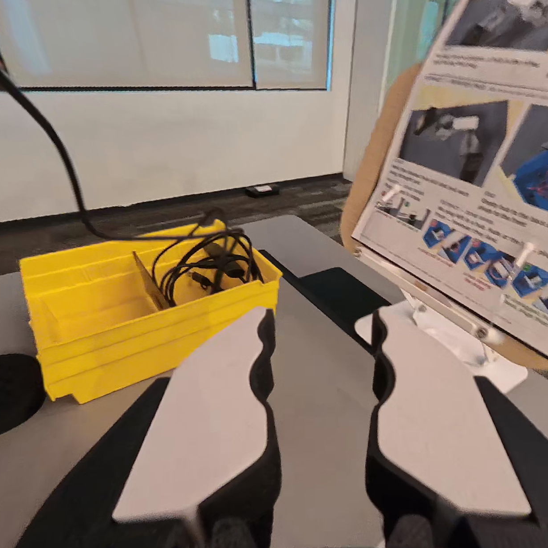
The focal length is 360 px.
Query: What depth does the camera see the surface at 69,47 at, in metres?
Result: 2.55 meters
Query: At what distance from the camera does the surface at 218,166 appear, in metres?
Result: 3.17 meters
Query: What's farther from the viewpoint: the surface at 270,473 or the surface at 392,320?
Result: the surface at 392,320
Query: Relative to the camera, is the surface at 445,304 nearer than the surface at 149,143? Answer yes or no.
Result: yes
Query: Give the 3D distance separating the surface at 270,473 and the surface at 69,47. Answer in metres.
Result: 3.03 meters
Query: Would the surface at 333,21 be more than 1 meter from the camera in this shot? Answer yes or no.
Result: yes
